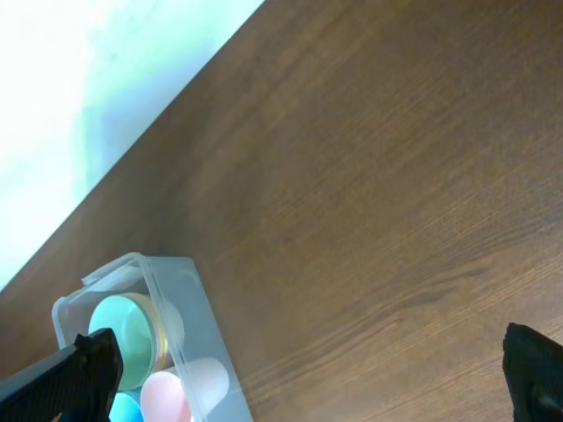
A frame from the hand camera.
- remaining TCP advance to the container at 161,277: 304 mm
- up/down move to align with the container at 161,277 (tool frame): down 189 mm
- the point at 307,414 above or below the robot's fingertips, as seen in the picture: below
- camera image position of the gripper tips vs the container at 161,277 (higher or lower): lower
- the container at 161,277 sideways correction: left 170 mm
